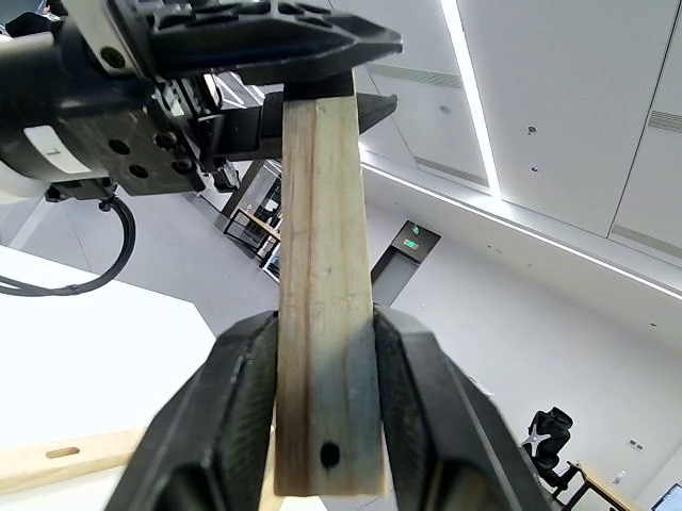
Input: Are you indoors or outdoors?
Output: Indoors
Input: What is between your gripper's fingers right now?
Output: I'm holding a long piece of light wood with a dark round hole near one end.
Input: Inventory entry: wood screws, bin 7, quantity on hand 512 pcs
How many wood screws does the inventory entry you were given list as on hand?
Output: The entry lists 512 pcs of wood screws on hand.
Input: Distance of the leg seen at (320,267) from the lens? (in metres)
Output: About 0.101 metres
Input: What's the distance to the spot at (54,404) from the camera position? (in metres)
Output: About 0.374 metres
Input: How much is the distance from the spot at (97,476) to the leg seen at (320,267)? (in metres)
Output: About 0.397 metres
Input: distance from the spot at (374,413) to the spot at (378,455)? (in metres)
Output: About 0.010 metres
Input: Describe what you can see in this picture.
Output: A wooden bar is held between black gripper fingers, with another robot gripper at its far end, in a bright white room with strip lights, a doorway and an office chair in the background.
